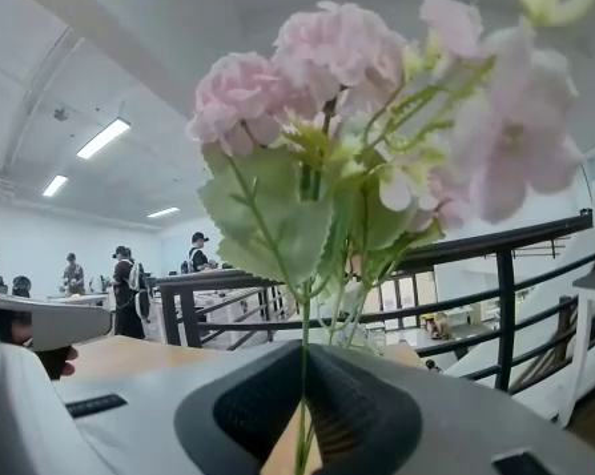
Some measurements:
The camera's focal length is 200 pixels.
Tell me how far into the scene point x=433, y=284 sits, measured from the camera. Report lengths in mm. 5497 millimetres.
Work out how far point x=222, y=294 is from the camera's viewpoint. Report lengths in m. 1.812 metres.
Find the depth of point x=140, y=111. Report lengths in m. 2.333 metres.
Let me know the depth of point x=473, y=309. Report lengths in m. 4.575 metres.
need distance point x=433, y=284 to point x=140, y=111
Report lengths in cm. 812.2 centimetres.
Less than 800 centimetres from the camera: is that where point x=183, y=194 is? Yep.
